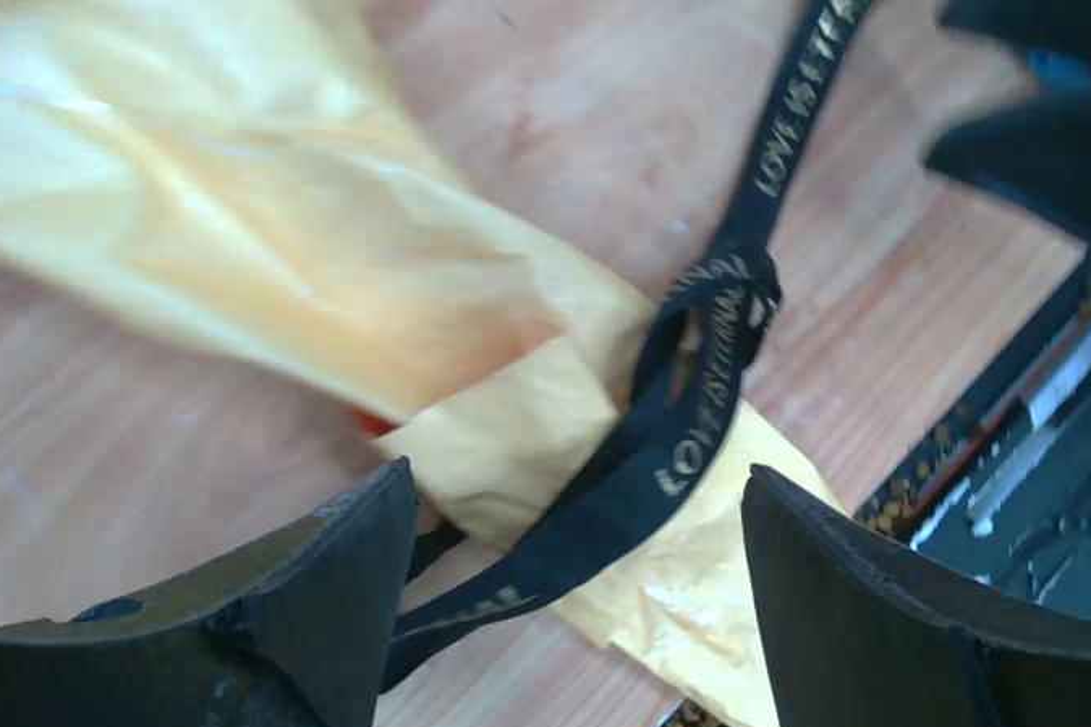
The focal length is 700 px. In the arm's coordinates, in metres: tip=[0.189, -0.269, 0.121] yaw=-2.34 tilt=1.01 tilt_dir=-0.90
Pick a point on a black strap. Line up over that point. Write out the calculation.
Black strap: at (632, 484)
Where the gripper would land: (542, 475)
Error right in the image ≈ 0.025 m
Error up in the image ≈ -0.003 m
Image right, in the arm's axes = (cos(yaw), sin(yaw)) = (cos(-2.34), sin(-2.34)) = (-0.696, -0.718)
Image up, in the arm's axes = (-sin(yaw), cos(yaw)) = (0.718, -0.696)
Move = error right * image right + error up * image up = 0.025 * (-0.696, -0.718) + (-0.003) * (0.718, -0.696) = (-0.020, -0.016) m
New position = tip + move = (0.189, -0.269) + (-0.020, -0.016) = (0.169, -0.285) m
Distance to move = sqrt((-0.020)^2 + (-0.016)^2) = 0.026 m
Lined up already (within 0.02 m)? 0.026 >= 0.02, so no
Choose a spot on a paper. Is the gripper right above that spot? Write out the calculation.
Paper: at (165, 149)
Where the gripper would land: (542, 475)
Error right in the image ≈ -0.098 m
Error up in the image ≈ 0.078 m
Image right, in the arm's axes = (cos(yaw), sin(yaw)) = (cos(-2.34), sin(-2.34)) = (-0.696, -0.718)
Image up, in the arm's axes = (-sin(yaw), cos(yaw)) = (0.718, -0.696)
Move = error right * image right + error up * image up = -0.098 * (-0.696, -0.718) + 0.078 * (0.718, -0.696) = (0.124, 0.016) m
New position = tip + move = (0.189, -0.269) + (0.124, 0.016) = (0.313, -0.253) m
Distance to move = sqrt(0.124^2 + 0.016^2) = 0.125 m
Lined up (within 0.02 m)? 0.125 >= 0.02, so no
